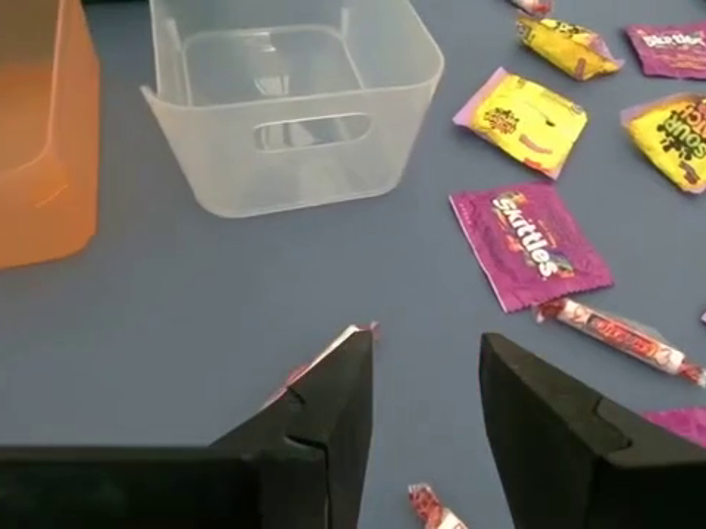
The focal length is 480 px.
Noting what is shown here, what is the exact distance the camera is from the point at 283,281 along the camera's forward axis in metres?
0.252

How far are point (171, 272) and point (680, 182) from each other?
0.321m

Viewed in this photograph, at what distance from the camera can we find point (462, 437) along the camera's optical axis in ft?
0.693

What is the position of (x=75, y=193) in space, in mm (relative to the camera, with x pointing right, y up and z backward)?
(-130, 33, -232)

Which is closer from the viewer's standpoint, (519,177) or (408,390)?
(408,390)

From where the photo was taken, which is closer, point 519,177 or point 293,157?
point 293,157

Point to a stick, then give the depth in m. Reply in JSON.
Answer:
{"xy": [618, 337], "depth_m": 0.232}

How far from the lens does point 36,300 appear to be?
9.44 inches

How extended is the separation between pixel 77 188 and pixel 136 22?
200mm

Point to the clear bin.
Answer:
(294, 96)

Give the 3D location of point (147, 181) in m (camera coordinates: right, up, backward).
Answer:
(-0.118, 0.048, -0.284)

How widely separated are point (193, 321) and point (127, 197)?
0.091 m

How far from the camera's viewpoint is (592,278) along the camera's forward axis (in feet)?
0.851

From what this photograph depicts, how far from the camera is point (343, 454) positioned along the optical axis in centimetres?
6.7

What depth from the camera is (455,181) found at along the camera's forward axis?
0.976 feet

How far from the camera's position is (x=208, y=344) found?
0.231 m

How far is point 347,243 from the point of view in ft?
0.878

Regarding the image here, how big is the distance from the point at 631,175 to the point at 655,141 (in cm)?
2.9

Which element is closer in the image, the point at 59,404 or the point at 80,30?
the point at 59,404
